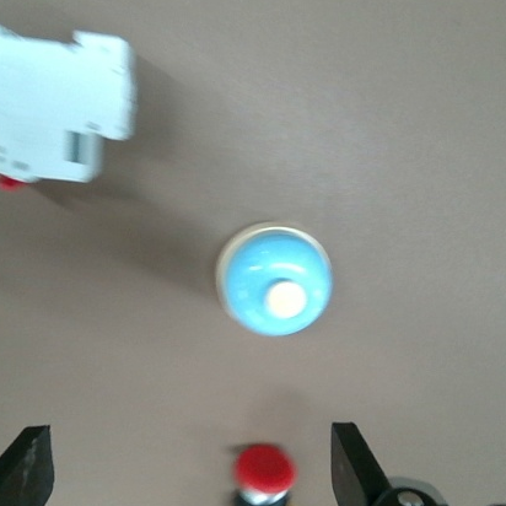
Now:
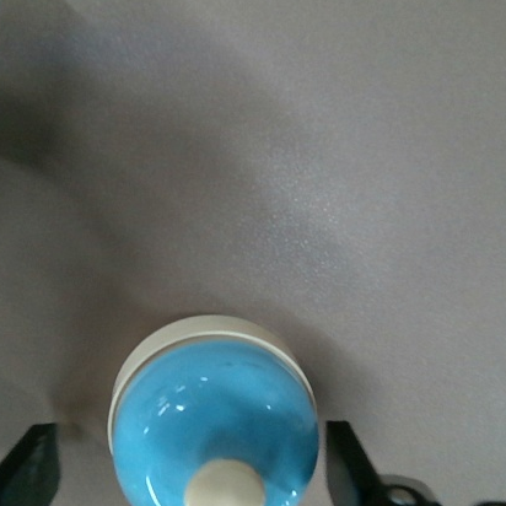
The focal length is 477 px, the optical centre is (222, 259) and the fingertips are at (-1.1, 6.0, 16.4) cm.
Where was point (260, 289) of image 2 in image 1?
[289, 205]
